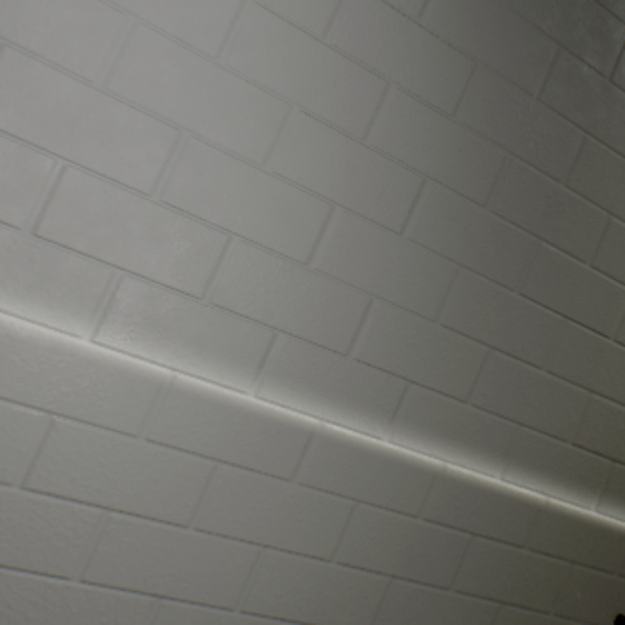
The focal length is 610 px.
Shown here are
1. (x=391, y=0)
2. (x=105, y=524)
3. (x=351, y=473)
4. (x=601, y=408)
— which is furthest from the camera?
(x=601, y=408)

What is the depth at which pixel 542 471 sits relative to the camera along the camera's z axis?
1900 mm

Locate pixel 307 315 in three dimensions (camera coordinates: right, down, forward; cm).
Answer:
(-1, 0, 151)

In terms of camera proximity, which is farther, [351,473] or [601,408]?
[601,408]

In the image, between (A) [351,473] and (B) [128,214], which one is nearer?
(B) [128,214]

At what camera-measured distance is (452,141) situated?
1525mm

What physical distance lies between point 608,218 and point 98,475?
1.52 metres

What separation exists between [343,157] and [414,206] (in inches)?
9.3

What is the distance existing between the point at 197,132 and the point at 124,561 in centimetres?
98

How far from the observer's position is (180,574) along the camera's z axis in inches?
61.7

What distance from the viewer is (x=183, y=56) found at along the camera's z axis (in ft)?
4.10

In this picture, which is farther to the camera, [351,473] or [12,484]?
[351,473]

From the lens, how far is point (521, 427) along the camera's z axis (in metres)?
1.83

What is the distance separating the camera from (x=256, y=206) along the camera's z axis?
1393mm

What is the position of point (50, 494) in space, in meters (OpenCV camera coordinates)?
(-0.56, 0.37, 1.41)

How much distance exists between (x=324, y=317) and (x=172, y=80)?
66 centimetres

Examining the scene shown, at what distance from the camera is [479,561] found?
1.89 m

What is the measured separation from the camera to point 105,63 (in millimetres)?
1202

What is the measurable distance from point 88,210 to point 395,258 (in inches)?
29.2

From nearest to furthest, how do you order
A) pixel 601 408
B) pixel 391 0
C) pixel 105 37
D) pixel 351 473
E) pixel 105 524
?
pixel 105 37, pixel 391 0, pixel 105 524, pixel 351 473, pixel 601 408

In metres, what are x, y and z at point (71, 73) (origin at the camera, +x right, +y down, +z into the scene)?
(-0.49, -0.49, 1.19)

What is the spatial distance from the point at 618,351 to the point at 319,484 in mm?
1003

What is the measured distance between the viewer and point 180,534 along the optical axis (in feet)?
5.05
